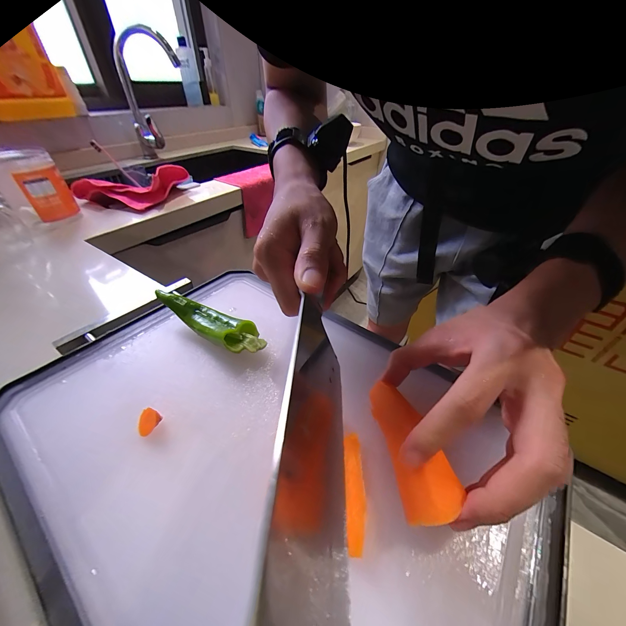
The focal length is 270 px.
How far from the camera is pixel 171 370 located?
240 millimetres

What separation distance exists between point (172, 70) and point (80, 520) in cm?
136.7

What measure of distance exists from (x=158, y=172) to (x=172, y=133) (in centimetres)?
57.1

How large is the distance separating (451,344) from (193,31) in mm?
1473

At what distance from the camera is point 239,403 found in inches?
8.56

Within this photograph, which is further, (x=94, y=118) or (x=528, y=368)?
(x=94, y=118)

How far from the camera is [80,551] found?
0.149 meters

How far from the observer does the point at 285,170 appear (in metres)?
0.249

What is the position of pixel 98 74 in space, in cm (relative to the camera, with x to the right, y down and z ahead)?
(-68.8, -76.7, 86.7)

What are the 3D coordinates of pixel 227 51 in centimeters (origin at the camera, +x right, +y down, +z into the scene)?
(-34.9, -106.4, 109.8)

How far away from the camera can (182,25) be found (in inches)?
39.22

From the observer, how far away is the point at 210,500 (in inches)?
6.70

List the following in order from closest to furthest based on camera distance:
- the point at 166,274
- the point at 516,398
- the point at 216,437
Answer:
the point at 516,398, the point at 216,437, the point at 166,274

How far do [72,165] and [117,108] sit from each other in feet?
0.999

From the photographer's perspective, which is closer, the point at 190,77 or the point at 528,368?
the point at 528,368

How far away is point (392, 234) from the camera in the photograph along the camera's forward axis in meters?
0.545

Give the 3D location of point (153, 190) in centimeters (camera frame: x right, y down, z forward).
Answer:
(-34.6, -26.7, 58.8)

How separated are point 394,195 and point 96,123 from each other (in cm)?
96.6

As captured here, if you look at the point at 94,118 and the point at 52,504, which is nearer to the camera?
the point at 52,504

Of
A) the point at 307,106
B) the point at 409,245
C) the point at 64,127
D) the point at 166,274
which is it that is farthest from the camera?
the point at 64,127

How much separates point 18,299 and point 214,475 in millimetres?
502

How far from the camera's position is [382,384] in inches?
8.09

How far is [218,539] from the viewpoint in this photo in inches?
6.10
